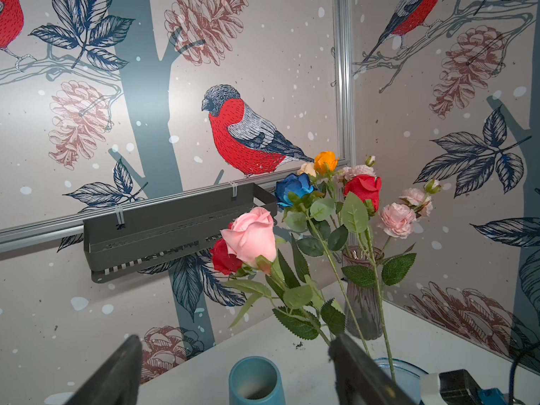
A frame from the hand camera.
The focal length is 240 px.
**If you convert top-origin pixel y to y-up coordinates using y' = height - y, which has the smaller y', the close pink rose located at [250, 238] or the teal cylinder vase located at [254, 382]? Return JSON.**
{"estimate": "the teal cylinder vase"}

**Using top-left origin pixel coordinates, which of the close pink rose located at [250, 238] or the teal cylinder vase has the maximum vertical coordinate? Return JSON.**
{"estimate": "the teal cylinder vase"}

